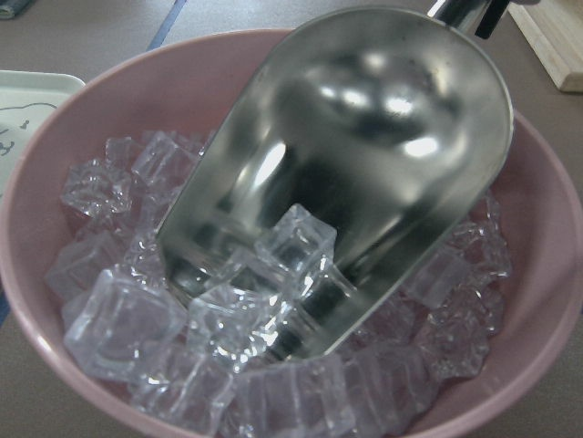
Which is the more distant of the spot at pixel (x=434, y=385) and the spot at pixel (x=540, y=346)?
spot at pixel (x=434, y=385)

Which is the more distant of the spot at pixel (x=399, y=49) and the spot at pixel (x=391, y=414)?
spot at pixel (x=399, y=49)

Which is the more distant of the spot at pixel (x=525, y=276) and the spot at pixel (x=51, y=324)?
spot at pixel (x=525, y=276)

